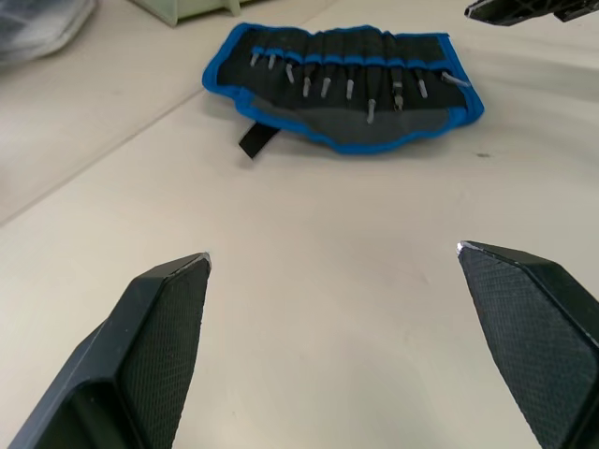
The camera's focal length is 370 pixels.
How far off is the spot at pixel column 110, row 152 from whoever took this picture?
around 249 mm

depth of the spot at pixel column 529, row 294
around 72 mm

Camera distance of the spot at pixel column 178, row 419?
around 76 mm

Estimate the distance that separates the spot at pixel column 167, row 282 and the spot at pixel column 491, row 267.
around 72 mm

